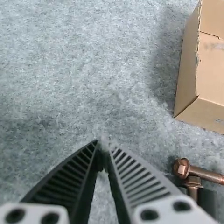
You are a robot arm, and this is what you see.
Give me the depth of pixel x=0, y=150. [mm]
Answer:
about 188 millimeters
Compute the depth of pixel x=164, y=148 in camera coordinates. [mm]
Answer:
about 210 millimeters
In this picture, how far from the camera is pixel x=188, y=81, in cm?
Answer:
about 21.3 centimeters
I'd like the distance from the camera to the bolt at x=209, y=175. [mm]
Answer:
about 198 millimeters
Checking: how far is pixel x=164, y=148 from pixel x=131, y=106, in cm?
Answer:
about 5.5 centimeters
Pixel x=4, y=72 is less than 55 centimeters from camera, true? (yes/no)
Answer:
yes
